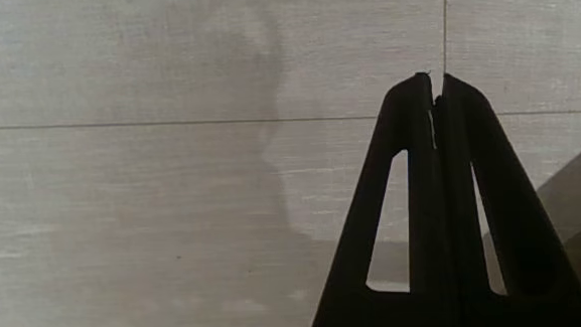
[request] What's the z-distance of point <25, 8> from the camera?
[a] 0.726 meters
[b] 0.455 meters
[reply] [b] 0.455 meters
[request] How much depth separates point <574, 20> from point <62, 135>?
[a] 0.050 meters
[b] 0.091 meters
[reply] [b] 0.091 meters
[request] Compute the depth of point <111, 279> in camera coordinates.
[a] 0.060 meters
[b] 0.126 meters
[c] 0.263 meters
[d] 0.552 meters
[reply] [d] 0.552 meters
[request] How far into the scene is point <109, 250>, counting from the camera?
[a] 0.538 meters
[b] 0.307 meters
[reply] [a] 0.538 meters
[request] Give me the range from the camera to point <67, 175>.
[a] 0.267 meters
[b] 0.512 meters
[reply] [b] 0.512 meters
